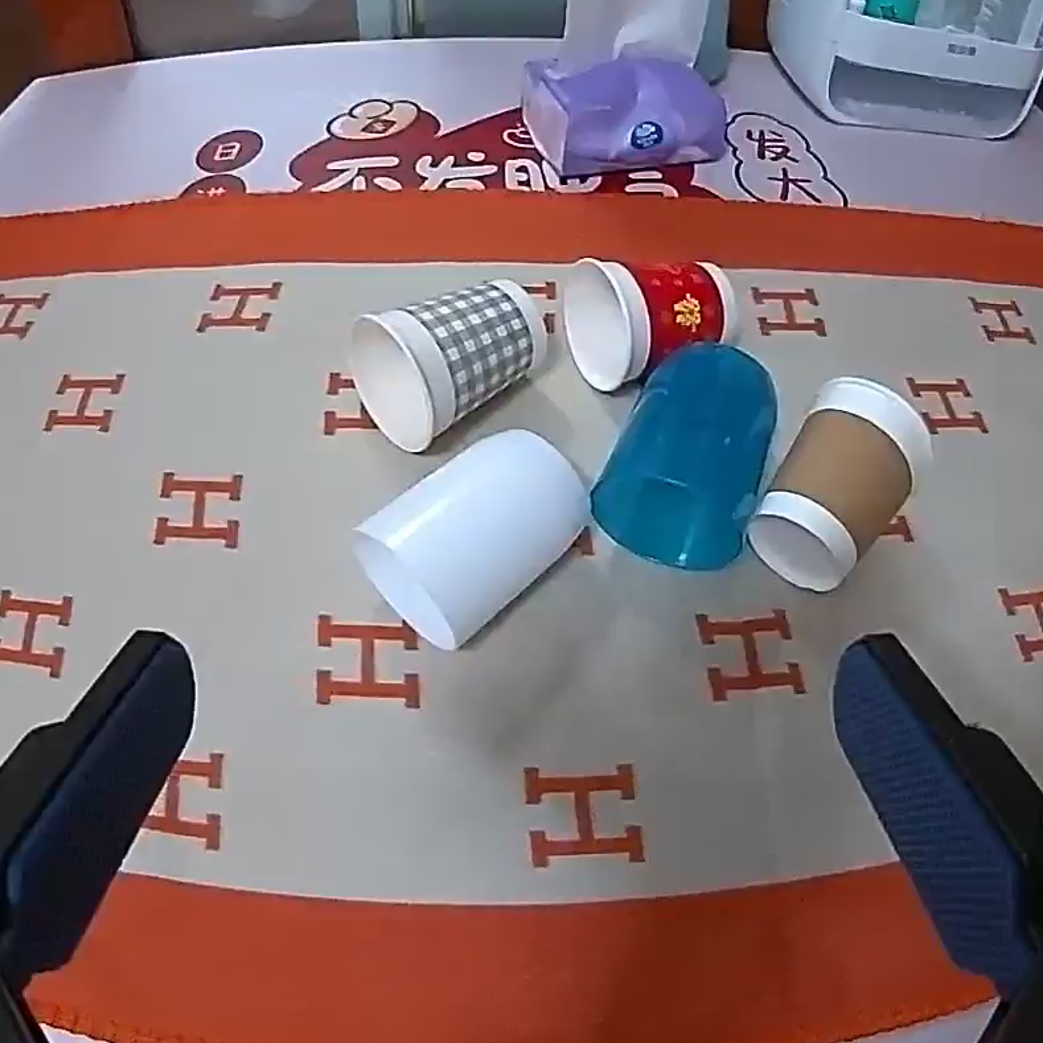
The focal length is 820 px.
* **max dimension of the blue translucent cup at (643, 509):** 10.8 cm
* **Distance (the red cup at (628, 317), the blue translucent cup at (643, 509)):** 9.5 cm
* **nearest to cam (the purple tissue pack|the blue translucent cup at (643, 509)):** the blue translucent cup
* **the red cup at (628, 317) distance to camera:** 39.8 cm
